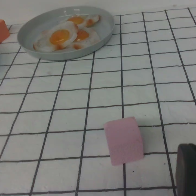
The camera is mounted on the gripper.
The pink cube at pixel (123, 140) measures 3.5 centimeters across.
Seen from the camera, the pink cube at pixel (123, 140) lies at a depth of 24.5 centimeters.
